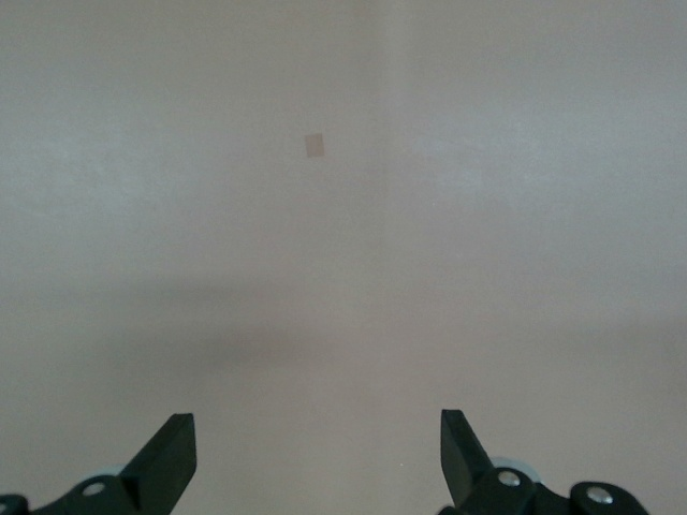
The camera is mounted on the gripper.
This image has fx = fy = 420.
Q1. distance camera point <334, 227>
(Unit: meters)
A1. around 0.565m

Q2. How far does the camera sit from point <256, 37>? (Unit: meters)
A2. around 0.531m

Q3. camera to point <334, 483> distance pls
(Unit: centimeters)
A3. around 61.6cm

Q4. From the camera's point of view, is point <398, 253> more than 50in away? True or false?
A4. false

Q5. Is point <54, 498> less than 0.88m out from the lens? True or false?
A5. true

